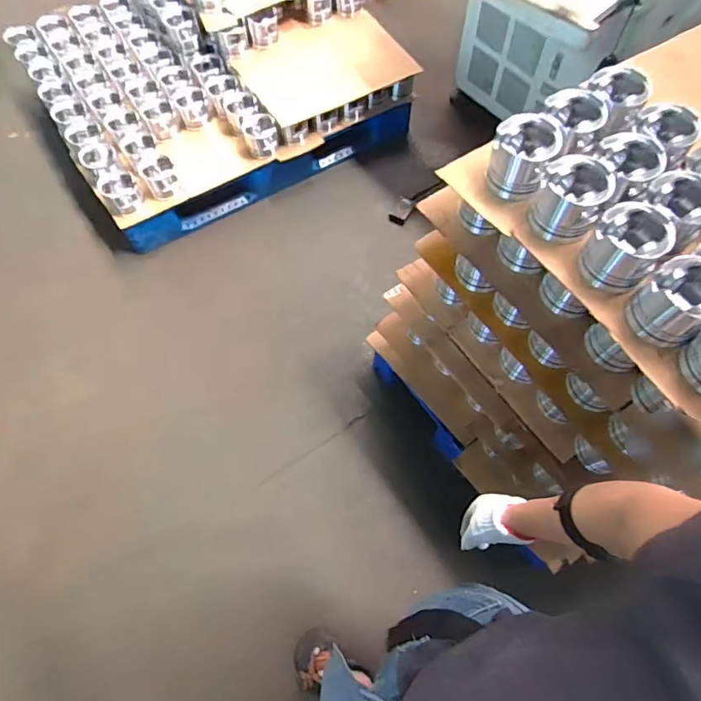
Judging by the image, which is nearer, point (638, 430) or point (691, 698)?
point (691, 698)

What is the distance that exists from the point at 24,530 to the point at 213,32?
184.8 cm

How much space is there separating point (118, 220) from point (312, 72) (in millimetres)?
960

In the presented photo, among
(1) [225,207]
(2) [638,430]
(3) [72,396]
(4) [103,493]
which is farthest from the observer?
(1) [225,207]

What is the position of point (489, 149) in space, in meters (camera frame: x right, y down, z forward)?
(0.261, -0.370, 0.924)

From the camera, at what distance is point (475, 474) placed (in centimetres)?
133.7

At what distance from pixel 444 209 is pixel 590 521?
756 millimetres

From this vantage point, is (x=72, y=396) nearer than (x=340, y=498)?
No

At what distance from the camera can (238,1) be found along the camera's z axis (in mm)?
1909

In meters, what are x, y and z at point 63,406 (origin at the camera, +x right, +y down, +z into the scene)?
(-0.960, 0.195, 1.670)

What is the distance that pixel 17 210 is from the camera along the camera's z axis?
2145 mm

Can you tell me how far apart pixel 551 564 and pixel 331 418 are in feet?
2.463

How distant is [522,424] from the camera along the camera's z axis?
107.3 cm

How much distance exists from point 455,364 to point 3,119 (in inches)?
87.48

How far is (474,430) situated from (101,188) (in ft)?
4.728

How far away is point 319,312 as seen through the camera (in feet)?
5.885

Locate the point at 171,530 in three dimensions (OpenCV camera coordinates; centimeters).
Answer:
(-54.1, 55.2, 146.5)

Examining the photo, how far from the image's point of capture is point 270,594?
1.366m

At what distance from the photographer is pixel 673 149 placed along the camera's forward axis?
89.7 cm

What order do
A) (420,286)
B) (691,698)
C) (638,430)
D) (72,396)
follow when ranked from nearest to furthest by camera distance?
(691,698), (638,430), (420,286), (72,396)

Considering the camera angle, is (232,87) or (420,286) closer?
(420,286)

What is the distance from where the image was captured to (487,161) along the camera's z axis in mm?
936

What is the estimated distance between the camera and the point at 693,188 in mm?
824
